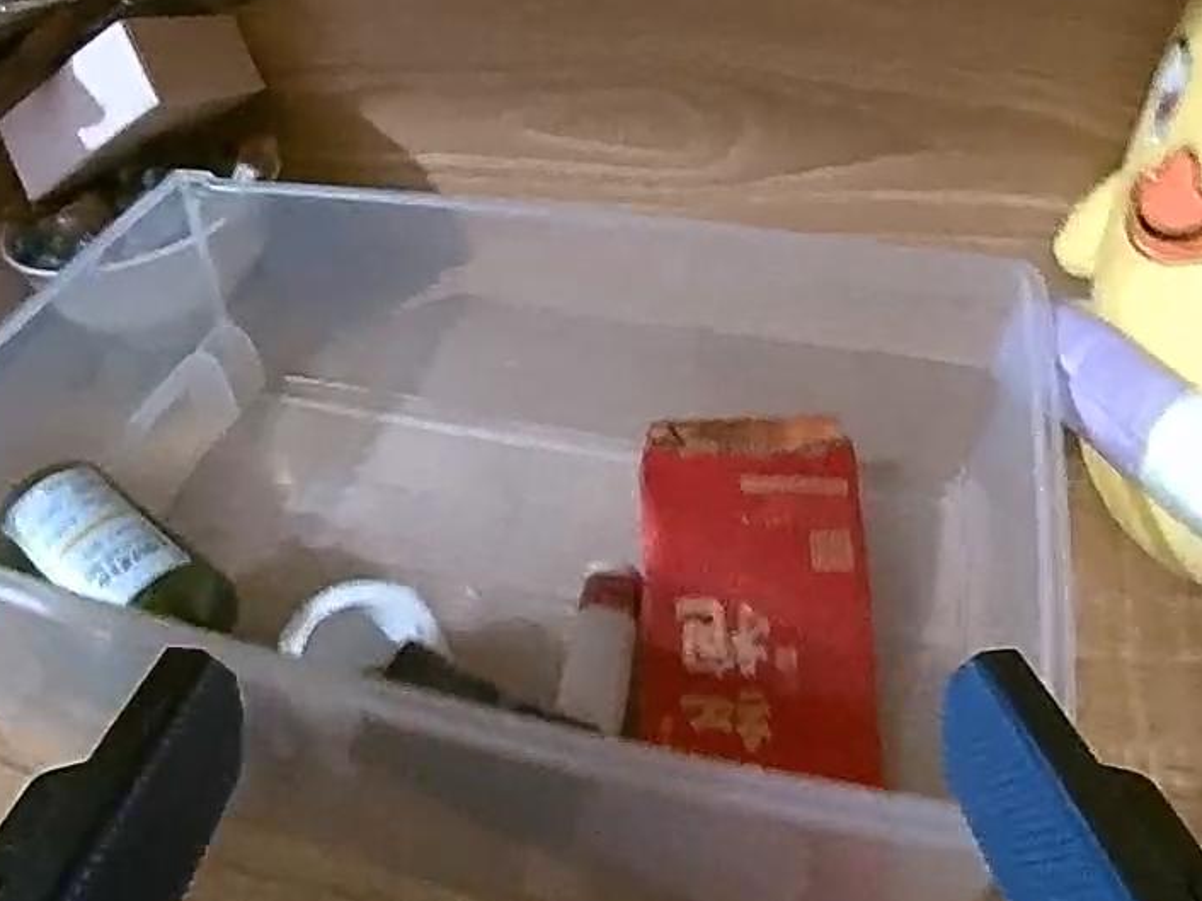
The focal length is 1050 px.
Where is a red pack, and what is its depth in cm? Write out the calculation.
Position in the image: (751, 659)
Endpoints: (642, 601), (869, 601)
Size in the image = 869 − 642 = 227 px
Physical size ≈ 5.4 cm
Distance = focal length × physical size / size in the image = 1050 × 5.4 / 227 = 25.0 cm
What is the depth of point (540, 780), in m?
0.16
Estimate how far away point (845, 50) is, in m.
0.33
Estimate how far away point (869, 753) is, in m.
0.22
